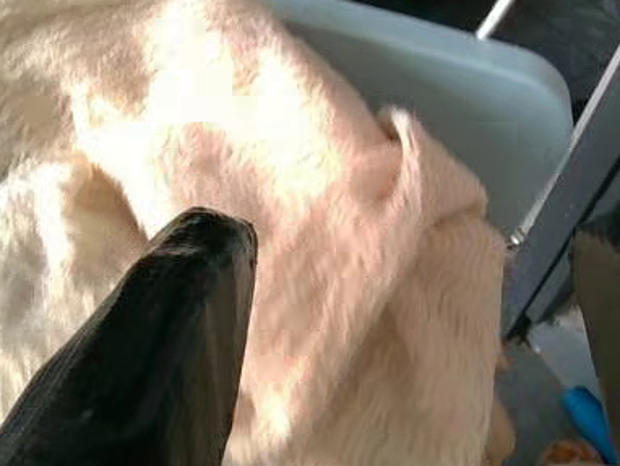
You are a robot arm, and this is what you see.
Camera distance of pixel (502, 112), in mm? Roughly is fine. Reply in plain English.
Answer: It's roughly 286 millimeters from the lens.
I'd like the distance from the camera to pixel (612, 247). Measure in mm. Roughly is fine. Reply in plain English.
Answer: It's about 88 millimeters away.
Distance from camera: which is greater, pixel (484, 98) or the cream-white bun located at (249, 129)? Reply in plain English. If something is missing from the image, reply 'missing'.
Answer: missing
